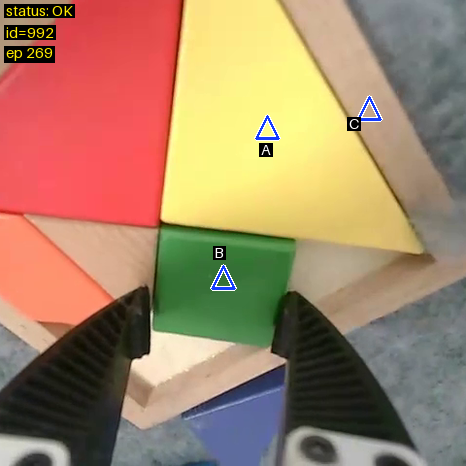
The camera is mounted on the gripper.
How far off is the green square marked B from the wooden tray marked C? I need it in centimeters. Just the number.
5.4
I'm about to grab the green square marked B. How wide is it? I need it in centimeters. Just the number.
3.5
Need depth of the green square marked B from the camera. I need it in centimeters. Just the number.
11.8
